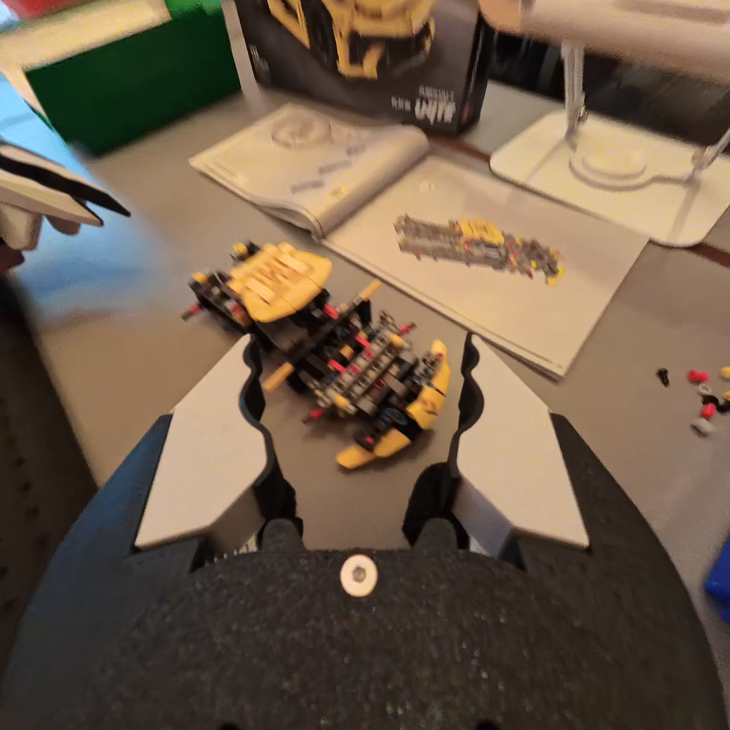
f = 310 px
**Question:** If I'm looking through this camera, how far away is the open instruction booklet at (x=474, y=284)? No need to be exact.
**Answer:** 0.28 meters

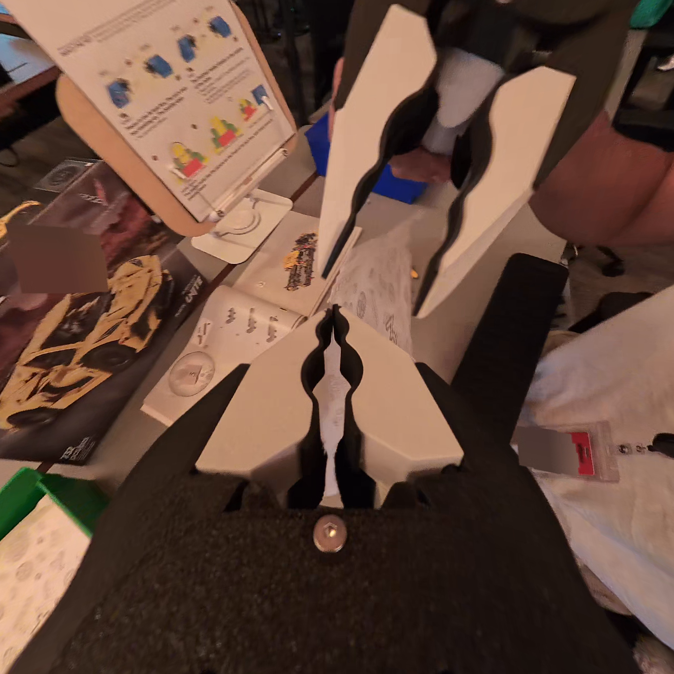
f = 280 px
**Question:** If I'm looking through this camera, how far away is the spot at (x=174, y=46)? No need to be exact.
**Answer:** 0.42 meters

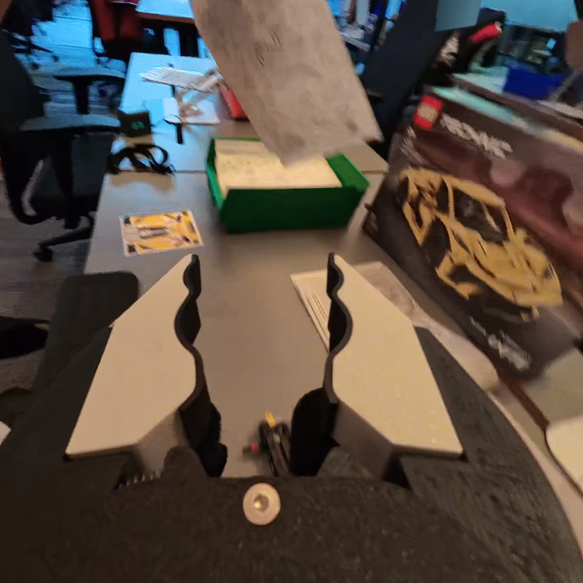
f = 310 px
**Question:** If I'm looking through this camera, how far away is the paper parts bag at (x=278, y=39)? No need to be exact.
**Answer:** 0.30 meters

